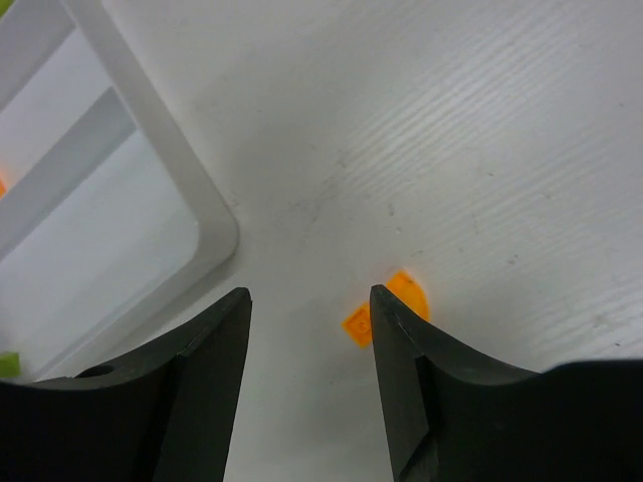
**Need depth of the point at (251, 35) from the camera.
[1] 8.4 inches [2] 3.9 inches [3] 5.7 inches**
1

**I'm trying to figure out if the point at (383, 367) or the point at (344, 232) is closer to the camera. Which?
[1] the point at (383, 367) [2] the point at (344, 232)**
1

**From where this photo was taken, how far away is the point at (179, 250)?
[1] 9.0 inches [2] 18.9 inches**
1

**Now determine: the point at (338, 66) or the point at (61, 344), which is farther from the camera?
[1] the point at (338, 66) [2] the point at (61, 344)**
2

